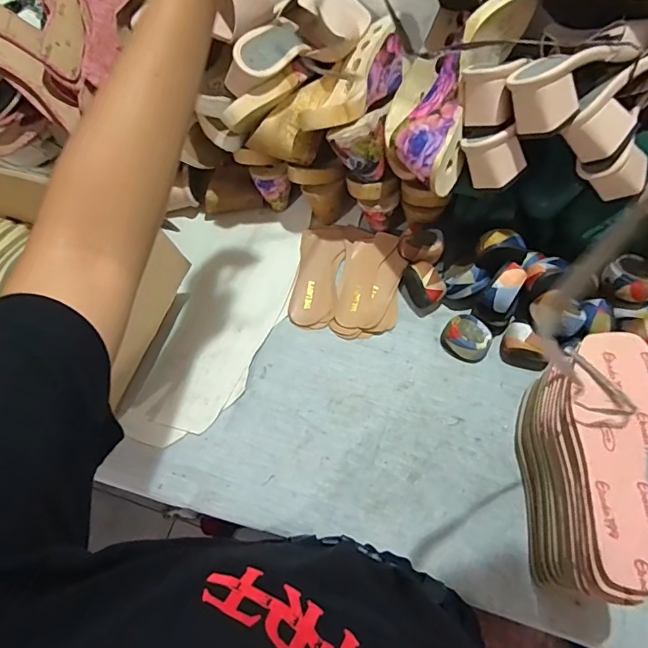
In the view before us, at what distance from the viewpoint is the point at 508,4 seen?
1.772ft

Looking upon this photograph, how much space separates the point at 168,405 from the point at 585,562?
49.0 centimetres

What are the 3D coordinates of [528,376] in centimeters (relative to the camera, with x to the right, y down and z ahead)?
(26.5, 6.9, 64.7)

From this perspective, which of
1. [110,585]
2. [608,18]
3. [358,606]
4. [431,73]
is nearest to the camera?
[110,585]

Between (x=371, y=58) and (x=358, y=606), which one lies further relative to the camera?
(x=371, y=58)

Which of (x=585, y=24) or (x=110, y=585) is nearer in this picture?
(x=110, y=585)

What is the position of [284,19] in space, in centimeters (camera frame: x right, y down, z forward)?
(-5.2, -39.3, 62.2)

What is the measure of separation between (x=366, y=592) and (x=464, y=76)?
1.688 ft

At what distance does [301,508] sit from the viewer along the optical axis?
1.861 feet

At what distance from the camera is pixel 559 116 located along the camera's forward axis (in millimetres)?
504

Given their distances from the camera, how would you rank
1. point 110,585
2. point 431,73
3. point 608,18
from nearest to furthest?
point 110,585, point 608,18, point 431,73

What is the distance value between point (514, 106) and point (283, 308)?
0.375 metres

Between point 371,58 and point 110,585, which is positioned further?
point 371,58

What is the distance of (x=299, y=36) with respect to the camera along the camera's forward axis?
0.644 m

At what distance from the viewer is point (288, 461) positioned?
0.599 m

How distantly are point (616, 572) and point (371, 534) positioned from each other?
0.237 m

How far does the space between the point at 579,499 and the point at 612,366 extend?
0.453 ft

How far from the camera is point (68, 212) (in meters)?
0.276

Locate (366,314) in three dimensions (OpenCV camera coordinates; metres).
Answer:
(0.058, -0.014, 0.693)

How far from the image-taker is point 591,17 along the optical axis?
1.696ft

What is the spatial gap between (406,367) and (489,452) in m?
0.145

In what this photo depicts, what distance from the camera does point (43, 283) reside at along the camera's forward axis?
0.262 m

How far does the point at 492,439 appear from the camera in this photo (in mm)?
612
